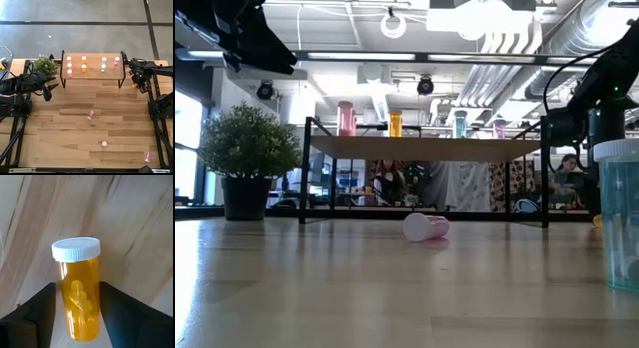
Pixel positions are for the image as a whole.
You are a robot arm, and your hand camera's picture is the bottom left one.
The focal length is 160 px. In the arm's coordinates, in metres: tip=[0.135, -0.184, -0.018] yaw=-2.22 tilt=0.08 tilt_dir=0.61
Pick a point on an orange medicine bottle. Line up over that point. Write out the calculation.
Orange medicine bottle: at (78, 293)
Where the gripper would land: (79, 288)
Error right in the image ≈ -0.001 m
Error up in the image ≈ 0.007 m, after correcting for the viewing angle (in raw pixels, the point is below the landing spot)
Image right, in the arm's axes = (cos(yaw), sin(yaw)) = (cos(-2.22), sin(-2.22)) = (-0.605, -0.797)
Image up, in the arm's axes = (-sin(yaw), cos(yaw)) = (0.797, -0.605)
Move = error right × image right + error up × image up = -0.001 × (-0.605, -0.797) + 0.007 × (0.797, -0.605) = (0.006, -0.003) m
New position = tip + move = (0.135, -0.184) + (0.006, -0.003) = (0.141, -0.187) m
Distance to move = √(0.006² + (-0.003)²) = 0.007 m
Lined up to begin with (within 0.02 m)? 0.007 < 0.02, so yes
